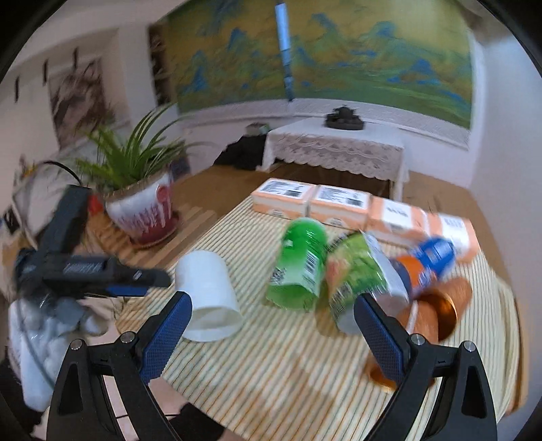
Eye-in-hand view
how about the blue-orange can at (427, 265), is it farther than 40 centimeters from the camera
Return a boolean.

False

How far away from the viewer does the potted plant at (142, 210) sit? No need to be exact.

~35 centimeters.

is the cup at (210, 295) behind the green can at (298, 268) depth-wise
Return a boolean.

False

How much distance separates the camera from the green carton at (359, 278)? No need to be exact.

~19 centimeters.

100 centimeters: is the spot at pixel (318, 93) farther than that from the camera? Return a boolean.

True

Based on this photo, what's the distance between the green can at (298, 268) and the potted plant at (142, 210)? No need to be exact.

~31 centimeters.

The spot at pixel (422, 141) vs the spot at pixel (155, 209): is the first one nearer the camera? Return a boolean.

False

